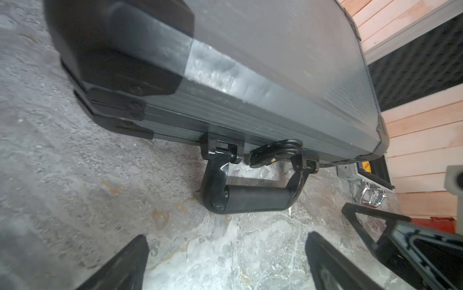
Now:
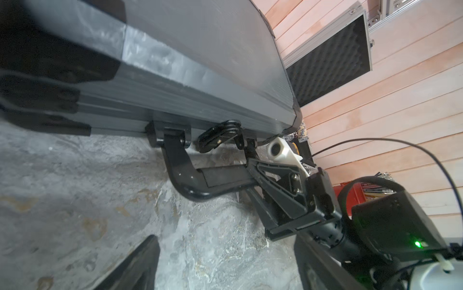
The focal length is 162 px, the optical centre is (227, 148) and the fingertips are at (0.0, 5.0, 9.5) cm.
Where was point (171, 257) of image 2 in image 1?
[218, 259]
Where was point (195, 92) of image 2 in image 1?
[255, 109]
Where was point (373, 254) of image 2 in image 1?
out of view
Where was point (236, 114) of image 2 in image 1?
[300, 134]
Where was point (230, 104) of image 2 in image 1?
[294, 123]
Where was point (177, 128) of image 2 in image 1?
[230, 142]
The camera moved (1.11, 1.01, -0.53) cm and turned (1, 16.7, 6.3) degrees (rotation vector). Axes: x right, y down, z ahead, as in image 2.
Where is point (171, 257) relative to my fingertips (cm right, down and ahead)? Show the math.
Same point in image 1: (218, 259)
Lens distortion: small
Without the rotation = (218, 259) rotated by (-1, -16.7, -6.3) degrees = (182, 272)
Shift in y = 272 - 257 = 15 px
Pixels from centre = 272 - 148 = 124 px
Depth = (focal length * move down - pixels from centre * move ahead) / shift = (162 * 1.01 - 124 * (-0.53)) / 15 = (163.62 - (-65.72)) / 15 = 229.34 / 15 = 15.3 cm
Right of the camera ~ -5.3 cm
Down from the camera ~ 9.6 cm
From the fingertips = (right, down, depth) - fingertips = (-5.3, 9.6, 15.3) - (0.0, 5.0, 9.5) = (-5.3, 4.6, 5.8) cm
Between the fingers? no
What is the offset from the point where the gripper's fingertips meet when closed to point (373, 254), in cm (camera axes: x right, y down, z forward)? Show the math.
Same point in image 1: out of view, so can't triangulate
Estimated depth ~ 18.1 cm
Right of the camera ~ 16.4 cm
Down from the camera ~ 11.1 cm
From the fingertips = (right, down, depth) - fingertips = (16.4, 11.1, 18.1) - (0.0, 5.0, 9.5) = (16.4, 6.1, 8.6) cm
Between the fingers? no
